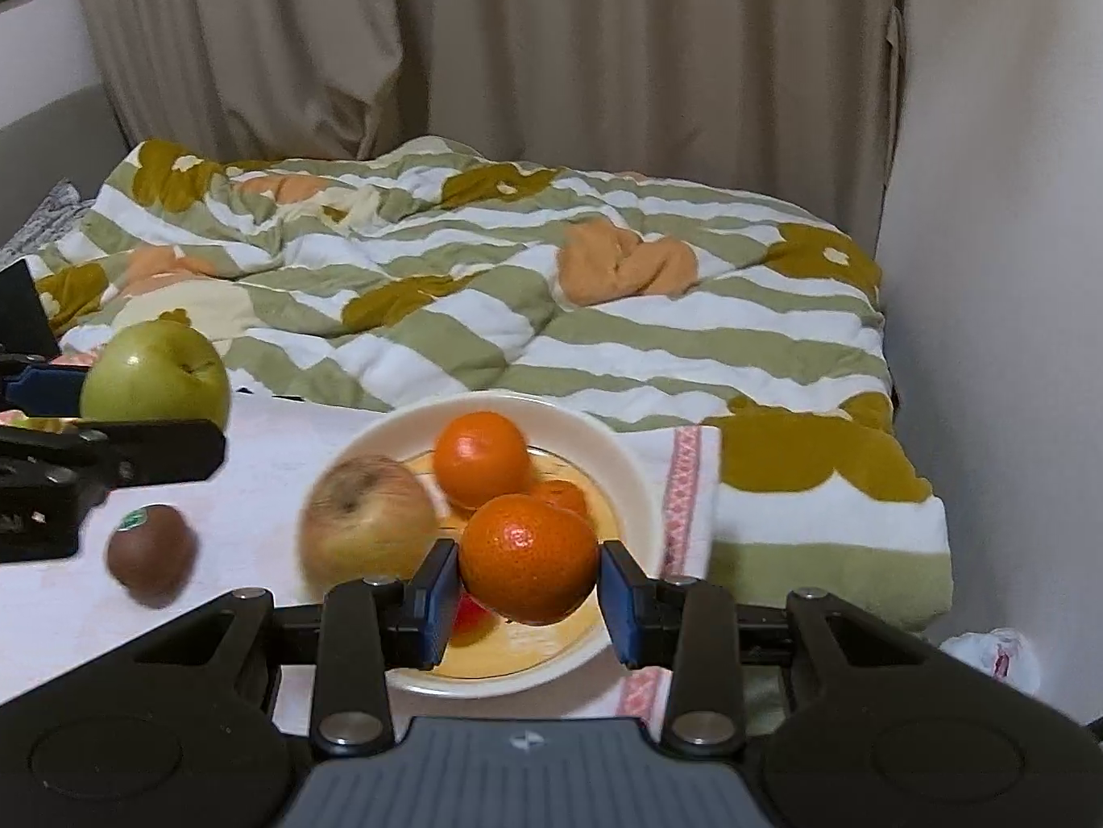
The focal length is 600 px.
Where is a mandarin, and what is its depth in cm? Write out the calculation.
Pixel: (527, 557)
Opposite edges: (506, 617), (549, 504)
Span in pixels = √((549 − 506)² + (617 − 504)²) = 121 px
Real span ≈ 2.8 cm
Distance from the camera = focal length × real span ÷ span in pixels = 600 × 2.8 ÷ 121 = 13.9 cm
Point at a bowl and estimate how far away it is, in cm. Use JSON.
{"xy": [406, 434], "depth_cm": 37.8}
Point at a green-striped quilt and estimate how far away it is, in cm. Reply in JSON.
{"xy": [425, 292], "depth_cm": 84.5}
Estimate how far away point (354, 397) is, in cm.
68.6
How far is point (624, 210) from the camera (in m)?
1.07
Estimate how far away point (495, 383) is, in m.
0.74
